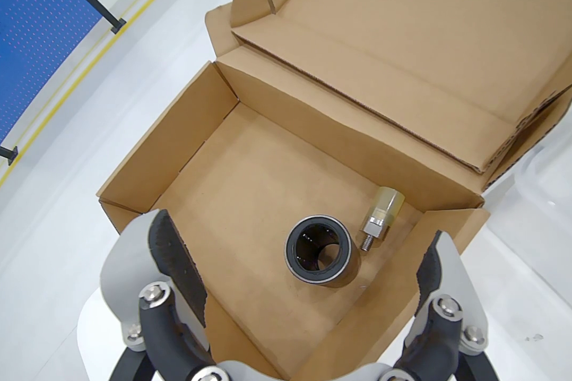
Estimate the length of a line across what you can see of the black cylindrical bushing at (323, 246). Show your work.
Physical size: about 5.0 cm
Edges: (319, 285), (327, 216)
Size in pixels = sqrt((327 - 319)^2 + (285 - 216)^2) = 69 px
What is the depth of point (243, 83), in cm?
28.3
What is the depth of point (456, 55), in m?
0.215
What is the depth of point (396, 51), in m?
0.236
